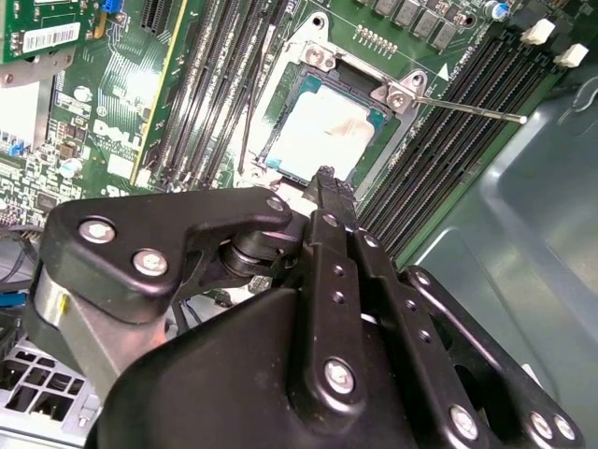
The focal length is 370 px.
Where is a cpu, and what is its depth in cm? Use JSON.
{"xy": [322, 136], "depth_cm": 19.1}
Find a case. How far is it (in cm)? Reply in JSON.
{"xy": [523, 215], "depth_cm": 17.3}
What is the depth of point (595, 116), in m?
0.160
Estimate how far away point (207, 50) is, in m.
0.175
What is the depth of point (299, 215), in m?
0.124
